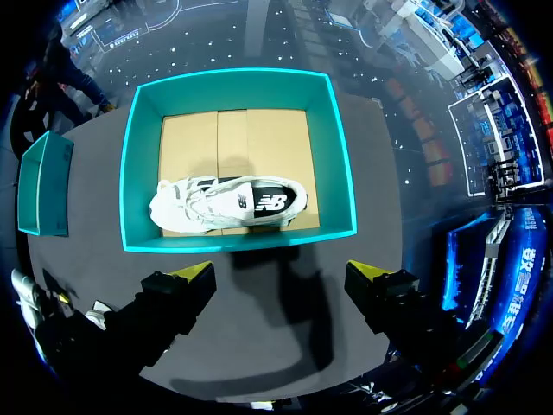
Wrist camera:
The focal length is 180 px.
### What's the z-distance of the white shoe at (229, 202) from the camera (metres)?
0.272 m.

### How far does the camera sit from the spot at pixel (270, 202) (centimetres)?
33.6 cm.

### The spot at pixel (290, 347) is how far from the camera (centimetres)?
36.3 cm.

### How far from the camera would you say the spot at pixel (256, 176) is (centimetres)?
28.8 cm.

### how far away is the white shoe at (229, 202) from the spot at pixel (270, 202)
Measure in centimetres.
8.7 cm.

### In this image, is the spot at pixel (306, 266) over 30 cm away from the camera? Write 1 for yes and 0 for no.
1

